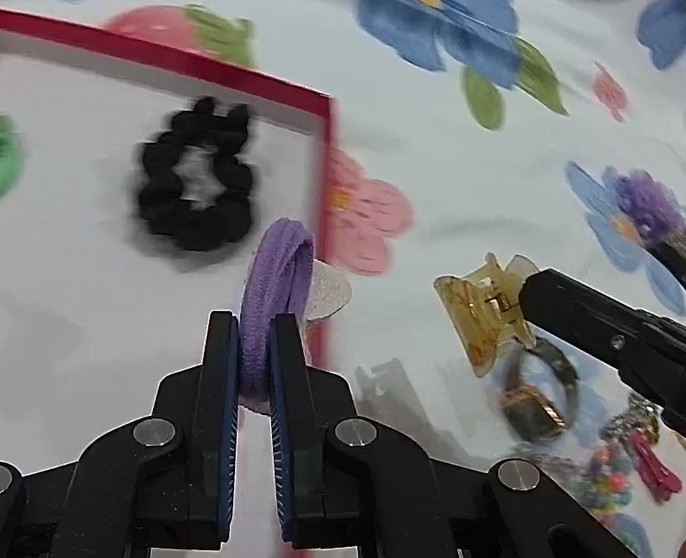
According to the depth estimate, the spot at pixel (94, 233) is 21.5 cm from the camera.
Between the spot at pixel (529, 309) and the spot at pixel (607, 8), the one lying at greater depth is the spot at pixel (607, 8).
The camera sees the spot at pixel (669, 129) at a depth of 63.4 cm.
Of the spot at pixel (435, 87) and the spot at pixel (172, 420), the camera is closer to the spot at pixel (172, 420).
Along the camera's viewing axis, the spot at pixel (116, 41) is 24.7 cm out.
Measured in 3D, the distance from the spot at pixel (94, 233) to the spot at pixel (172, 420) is 16.1 cm.
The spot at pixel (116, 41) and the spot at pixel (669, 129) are 71.3 cm apart.
